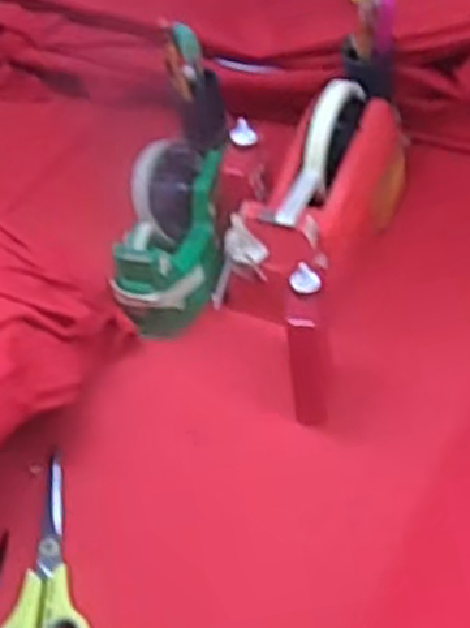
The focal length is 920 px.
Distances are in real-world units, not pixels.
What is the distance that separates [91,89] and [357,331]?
1.335ft

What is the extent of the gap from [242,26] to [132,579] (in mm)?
495

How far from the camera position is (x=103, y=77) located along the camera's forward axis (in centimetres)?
89.3

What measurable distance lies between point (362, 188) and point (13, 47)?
422 mm

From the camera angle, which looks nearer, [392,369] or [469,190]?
[392,369]

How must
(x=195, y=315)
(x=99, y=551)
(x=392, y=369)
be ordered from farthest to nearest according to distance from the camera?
(x=195, y=315) > (x=392, y=369) > (x=99, y=551)

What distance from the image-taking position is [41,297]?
2.064 ft

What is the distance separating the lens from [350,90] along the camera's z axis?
689 millimetres

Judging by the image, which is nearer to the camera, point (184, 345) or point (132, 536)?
point (132, 536)

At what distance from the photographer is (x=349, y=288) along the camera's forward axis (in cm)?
66.8

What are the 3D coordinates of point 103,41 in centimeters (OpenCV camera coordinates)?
(-12.6, -26.1, 87.6)

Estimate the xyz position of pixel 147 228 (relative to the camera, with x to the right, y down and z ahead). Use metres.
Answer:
(-0.067, -0.065, 0.702)

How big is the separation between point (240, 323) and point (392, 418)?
142 mm

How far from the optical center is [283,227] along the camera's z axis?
643 millimetres

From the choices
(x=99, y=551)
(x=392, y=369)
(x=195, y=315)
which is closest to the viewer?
(x=99, y=551)

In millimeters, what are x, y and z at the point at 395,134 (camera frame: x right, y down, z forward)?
(126, -141, 733)

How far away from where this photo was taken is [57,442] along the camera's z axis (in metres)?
0.629

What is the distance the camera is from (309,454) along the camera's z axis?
61.3 centimetres

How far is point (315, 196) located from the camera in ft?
2.213

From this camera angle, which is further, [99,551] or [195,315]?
[195,315]

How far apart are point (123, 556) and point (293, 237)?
0.244 m

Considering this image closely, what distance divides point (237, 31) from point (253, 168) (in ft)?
0.652

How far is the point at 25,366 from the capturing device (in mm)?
573
